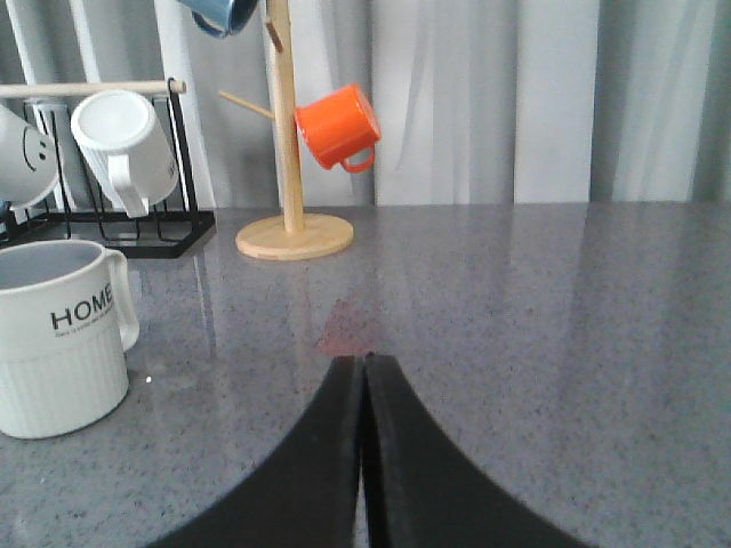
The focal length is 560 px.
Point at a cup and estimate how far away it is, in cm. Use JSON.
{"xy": [70, 325], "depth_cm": 31.5}
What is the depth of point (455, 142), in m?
0.732
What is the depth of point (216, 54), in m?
0.718
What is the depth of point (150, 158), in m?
0.555
